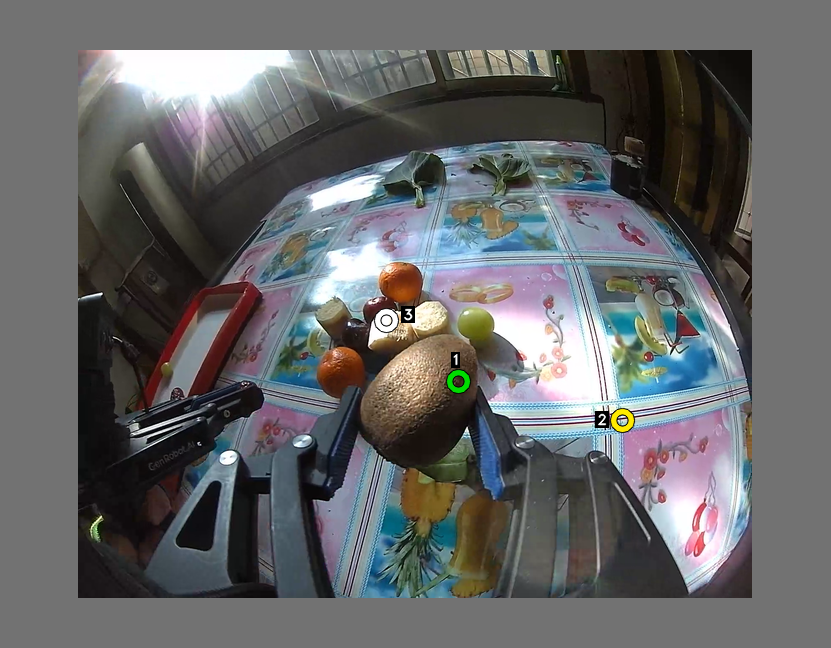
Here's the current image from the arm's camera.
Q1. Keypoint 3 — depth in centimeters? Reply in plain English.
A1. The camera is separated from keypoint 3 by 18.2 cm.

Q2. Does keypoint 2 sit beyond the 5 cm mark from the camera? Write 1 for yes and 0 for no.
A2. 1

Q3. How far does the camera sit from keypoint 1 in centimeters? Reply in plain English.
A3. The distance between the lens and keypoint 1 is 9.8 cm.

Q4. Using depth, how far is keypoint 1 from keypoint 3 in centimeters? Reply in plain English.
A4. The Euclidean distance from keypoint 1 to keypoint 3 measures 9.5 cm.

